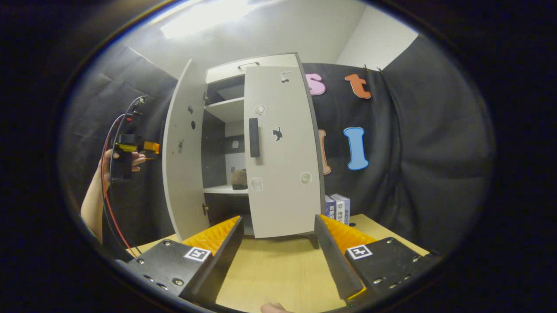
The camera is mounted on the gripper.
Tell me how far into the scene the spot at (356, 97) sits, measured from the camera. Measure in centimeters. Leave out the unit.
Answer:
85.3
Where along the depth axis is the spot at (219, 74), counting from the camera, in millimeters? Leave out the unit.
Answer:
613
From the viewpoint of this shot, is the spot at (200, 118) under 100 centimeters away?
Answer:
yes
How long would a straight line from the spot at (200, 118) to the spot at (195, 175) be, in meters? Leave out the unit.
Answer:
0.298
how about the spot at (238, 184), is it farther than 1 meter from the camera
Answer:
no
